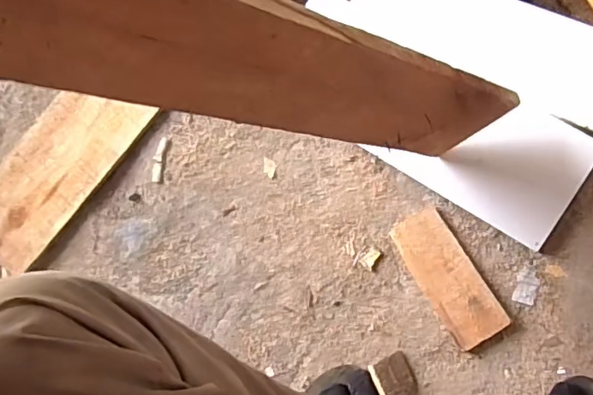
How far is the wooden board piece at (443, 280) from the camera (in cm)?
64.2
